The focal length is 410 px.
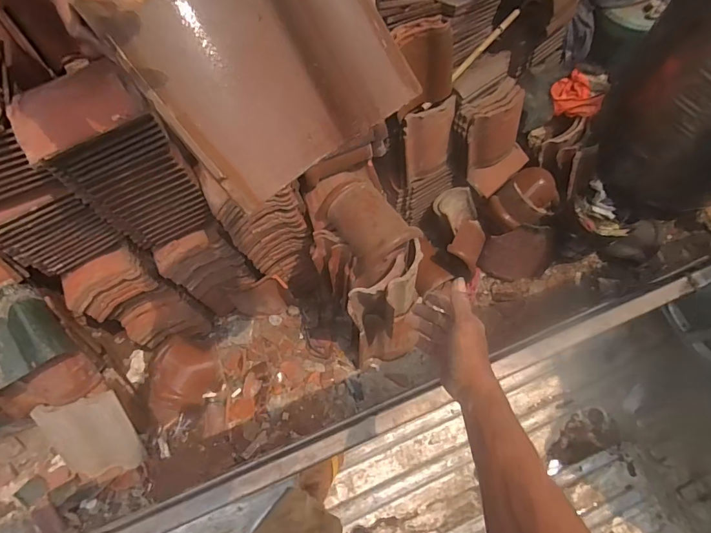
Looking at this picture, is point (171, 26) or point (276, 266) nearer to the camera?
point (171, 26)

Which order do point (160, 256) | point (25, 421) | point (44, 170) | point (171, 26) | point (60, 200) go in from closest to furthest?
point (171, 26) < point (44, 170) < point (60, 200) < point (160, 256) < point (25, 421)

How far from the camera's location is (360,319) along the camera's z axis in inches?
64.25

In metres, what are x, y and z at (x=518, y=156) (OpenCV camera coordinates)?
(0.777, -0.526, 1.975)

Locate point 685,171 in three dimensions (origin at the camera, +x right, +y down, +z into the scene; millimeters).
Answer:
(1528, -438, 1925)

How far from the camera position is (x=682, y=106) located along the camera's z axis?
5.631 ft

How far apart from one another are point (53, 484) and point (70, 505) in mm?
116

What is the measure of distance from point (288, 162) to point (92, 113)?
2.676ft

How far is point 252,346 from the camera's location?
6.547 feet

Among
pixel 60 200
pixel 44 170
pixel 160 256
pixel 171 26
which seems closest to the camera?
pixel 171 26

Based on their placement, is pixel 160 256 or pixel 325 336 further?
pixel 325 336

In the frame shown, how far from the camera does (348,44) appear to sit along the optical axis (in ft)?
1.723

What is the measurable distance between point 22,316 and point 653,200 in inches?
108.51

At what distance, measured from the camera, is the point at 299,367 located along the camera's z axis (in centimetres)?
196.3

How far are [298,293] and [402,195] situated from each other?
0.675 meters

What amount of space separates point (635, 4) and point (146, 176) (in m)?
2.446

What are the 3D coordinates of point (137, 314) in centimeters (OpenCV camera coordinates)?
(-92.2, 20.3, 172.1)

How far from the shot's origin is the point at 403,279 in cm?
148.6

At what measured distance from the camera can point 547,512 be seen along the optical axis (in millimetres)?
350

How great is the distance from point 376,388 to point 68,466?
1406 millimetres

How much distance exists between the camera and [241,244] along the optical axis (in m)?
1.560

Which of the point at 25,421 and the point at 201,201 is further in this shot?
the point at 25,421

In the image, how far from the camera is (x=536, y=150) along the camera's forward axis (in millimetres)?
1985
